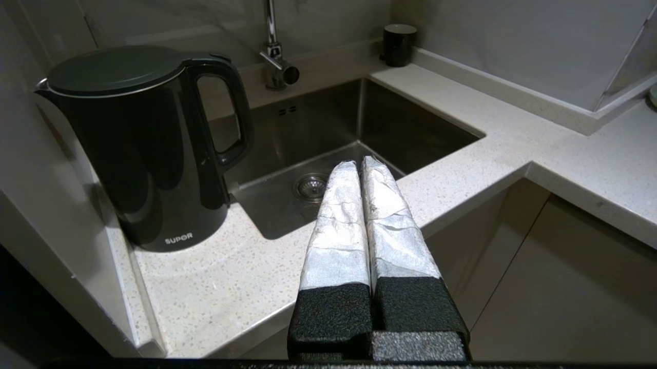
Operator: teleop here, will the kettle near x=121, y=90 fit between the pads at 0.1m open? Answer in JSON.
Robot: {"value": false}
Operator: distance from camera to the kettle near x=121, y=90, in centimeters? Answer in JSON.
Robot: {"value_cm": 31.1}
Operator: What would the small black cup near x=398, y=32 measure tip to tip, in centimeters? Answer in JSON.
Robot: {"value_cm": 11.4}
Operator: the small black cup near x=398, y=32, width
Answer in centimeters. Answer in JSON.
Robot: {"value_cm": 7.8}
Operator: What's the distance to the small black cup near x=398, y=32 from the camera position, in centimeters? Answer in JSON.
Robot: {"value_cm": 90.4}
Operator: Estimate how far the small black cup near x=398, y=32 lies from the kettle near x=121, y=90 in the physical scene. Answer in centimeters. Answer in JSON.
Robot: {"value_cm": 77.9}
